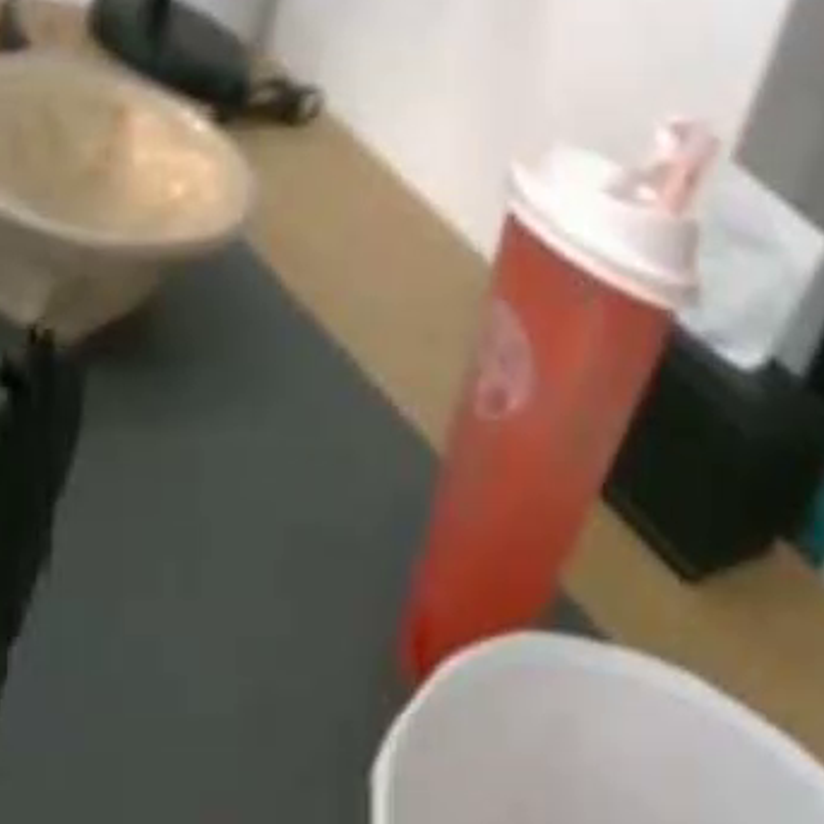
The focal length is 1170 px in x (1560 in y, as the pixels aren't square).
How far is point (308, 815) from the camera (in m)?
0.455
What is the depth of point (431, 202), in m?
1.084
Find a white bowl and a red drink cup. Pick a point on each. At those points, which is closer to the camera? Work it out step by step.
White bowl: at (87, 178), depth: about 68.9 cm
Red drink cup: at (592, 270), depth: about 45.7 cm
Comparison: 45.7 < 68.9
Closer to the camera: red drink cup
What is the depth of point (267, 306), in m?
0.764
